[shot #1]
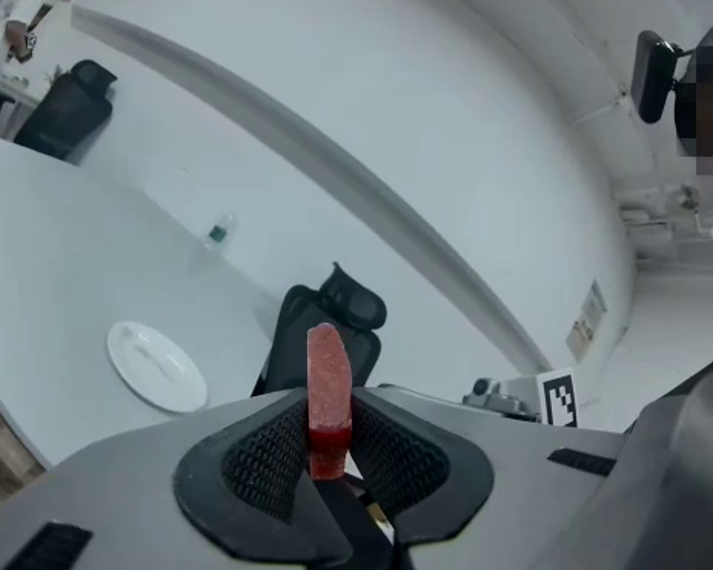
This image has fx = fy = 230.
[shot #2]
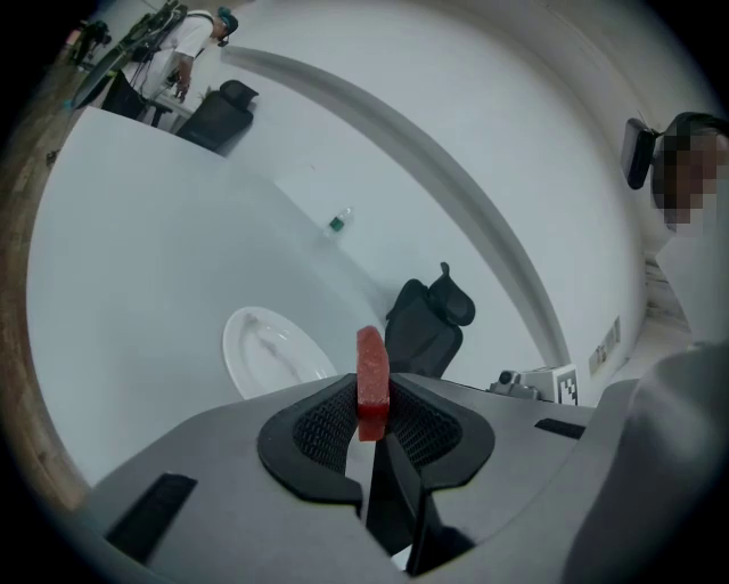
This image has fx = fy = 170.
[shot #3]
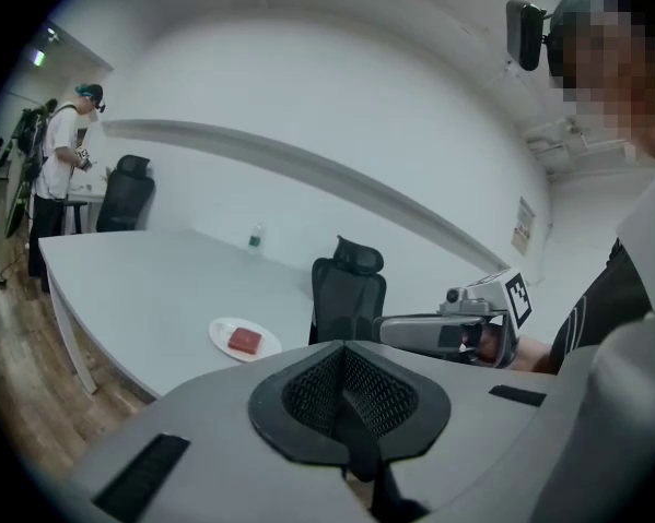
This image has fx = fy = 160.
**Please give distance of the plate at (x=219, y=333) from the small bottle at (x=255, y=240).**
31 inches

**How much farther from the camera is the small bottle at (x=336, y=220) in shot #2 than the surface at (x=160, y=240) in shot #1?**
10 inches

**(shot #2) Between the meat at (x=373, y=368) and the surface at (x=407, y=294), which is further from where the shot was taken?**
the surface at (x=407, y=294)

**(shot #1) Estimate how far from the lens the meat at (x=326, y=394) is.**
4 inches

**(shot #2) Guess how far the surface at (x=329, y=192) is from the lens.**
34 inches

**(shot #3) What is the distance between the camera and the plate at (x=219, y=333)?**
12 inches

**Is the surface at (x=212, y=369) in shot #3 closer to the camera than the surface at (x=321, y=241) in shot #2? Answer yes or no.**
yes

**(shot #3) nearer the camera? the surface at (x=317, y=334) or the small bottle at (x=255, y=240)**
the surface at (x=317, y=334)

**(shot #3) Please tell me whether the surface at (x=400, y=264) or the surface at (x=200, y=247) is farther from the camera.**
the surface at (x=400, y=264)

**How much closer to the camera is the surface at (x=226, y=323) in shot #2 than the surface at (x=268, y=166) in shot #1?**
31 inches

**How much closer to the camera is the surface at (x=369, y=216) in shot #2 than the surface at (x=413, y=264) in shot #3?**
11 inches

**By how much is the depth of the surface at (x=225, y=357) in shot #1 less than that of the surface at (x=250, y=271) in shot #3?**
14 inches

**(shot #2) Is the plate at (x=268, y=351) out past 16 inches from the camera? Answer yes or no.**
no

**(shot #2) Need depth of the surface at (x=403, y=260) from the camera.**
35 inches

